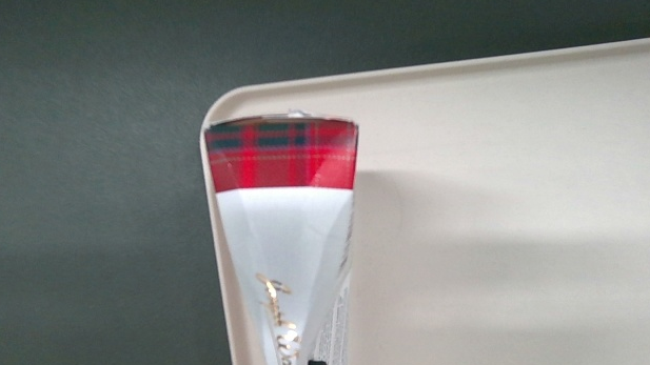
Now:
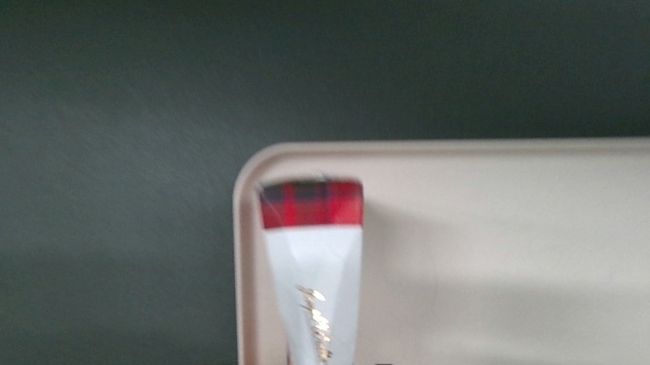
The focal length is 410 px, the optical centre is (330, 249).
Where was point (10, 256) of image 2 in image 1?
[2, 222]
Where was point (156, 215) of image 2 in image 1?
[131, 170]
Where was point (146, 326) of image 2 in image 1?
[136, 275]
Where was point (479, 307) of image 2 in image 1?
[444, 228]
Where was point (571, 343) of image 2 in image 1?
[534, 254]
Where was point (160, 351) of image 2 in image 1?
[152, 297]
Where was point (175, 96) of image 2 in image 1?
[134, 52]
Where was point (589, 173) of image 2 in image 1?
[542, 86]
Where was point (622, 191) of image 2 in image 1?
[576, 102]
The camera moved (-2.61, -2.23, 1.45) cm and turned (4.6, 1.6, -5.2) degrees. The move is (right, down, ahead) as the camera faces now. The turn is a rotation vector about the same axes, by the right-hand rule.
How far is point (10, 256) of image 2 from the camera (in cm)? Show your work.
Same point in image 1: (2, 222)
Lens distortion: small
With the camera's turn undone = (2, 222) rotated by (-4.6, -1.6, 5.2) degrees = (-13, 224)
Parallax in y = 224 − 256 = -32 px
Pixels from centre = 224 − 249 = -25 px
Depth = (focal length × move down − pixels from centre × move ahead) / parallax = (410 × (-2.23) − (-25) × 1.45) / (-32) = (-914.3 − (-36.25)) / (-32) = -878.05 / (-32) = 27.4 cm
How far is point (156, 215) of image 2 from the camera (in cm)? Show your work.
Same point in image 1: (131, 170)
Lens distortion: small
With the camera's turn undone = (131, 170) rotated by (-4.6, -1.6, 5.2) degrees = (126, 185)
Parallax in x = 126 − 156 = -30 px
Pixels from centre = 126 − 330 = -204 px
Depth = (focal length × move right − pixels from centre × move ahead) / parallax = (410 × (-2.61) − (-204) × 1.45) / (-30) = (-1070.1 − (-295.8)) / (-30) = -774.3 / (-30) = 25.8 cm
